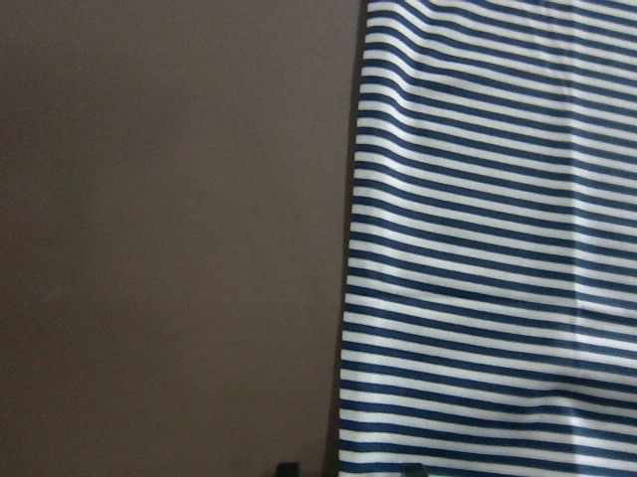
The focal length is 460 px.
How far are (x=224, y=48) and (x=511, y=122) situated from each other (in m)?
0.111

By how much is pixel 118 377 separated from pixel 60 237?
0.168 feet

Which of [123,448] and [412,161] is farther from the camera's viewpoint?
[412,161]

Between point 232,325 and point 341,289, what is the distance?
40mm

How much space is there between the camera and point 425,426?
6.30 inches

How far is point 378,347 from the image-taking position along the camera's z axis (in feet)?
0.532

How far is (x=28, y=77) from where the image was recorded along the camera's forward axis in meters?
0.161

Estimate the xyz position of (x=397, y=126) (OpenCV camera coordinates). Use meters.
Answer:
(0.029, -0.042, 0.171)

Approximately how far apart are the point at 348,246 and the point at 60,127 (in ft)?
0.357

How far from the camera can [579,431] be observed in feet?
0.540

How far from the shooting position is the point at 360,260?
0.164 meters

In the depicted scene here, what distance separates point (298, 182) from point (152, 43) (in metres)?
0.073

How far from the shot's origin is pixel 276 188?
0.165 meters

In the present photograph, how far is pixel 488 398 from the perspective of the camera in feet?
0.535

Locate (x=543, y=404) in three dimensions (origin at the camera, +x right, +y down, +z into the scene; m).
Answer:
(0.080, 0.058, 0.164)

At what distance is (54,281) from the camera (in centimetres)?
15.4

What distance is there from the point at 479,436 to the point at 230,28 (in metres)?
0.171

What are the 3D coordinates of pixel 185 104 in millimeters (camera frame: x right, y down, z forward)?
(-48, -49, 165)

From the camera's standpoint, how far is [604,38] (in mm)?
186
